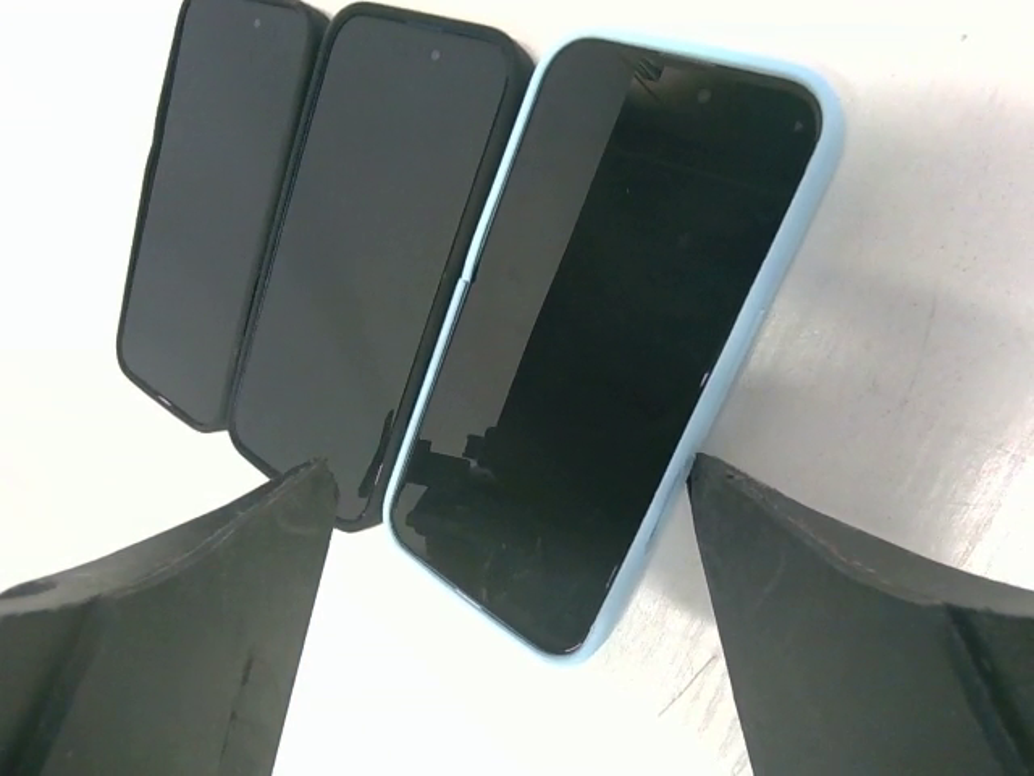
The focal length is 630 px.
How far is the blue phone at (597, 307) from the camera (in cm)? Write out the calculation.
True size ≈ 14.7 cm
Edge pixels: (464, 597), (717, 50)
Size in the image = √((717 − 464)² + (597 − 50)²) = 603 px
Depth = focal length × true size / size in the image = 630 × 14.7 / 603 = 15.4 cm
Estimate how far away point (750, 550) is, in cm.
11.1
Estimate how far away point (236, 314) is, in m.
0.218
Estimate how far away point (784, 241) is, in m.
0.131
